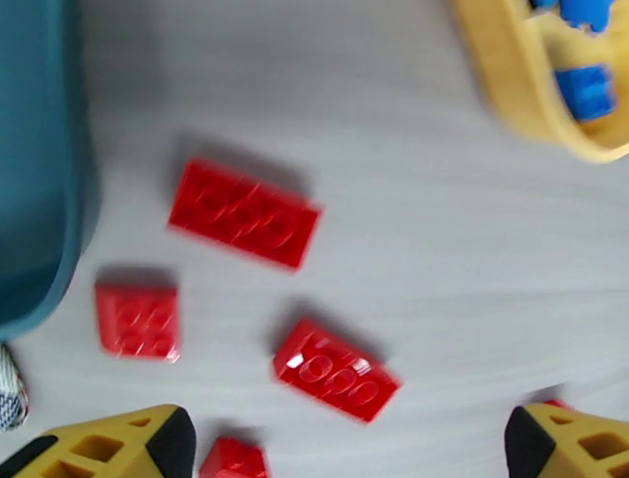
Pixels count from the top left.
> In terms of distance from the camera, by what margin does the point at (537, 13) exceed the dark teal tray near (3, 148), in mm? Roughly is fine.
35
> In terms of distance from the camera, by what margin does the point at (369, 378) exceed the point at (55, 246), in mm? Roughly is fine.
31
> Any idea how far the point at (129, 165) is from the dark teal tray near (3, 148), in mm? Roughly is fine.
79
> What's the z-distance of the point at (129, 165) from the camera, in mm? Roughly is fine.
181
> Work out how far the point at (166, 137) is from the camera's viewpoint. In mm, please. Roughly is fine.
183
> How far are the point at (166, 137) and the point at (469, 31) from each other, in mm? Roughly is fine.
169
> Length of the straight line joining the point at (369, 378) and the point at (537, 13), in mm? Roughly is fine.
240
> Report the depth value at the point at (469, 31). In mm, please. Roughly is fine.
193
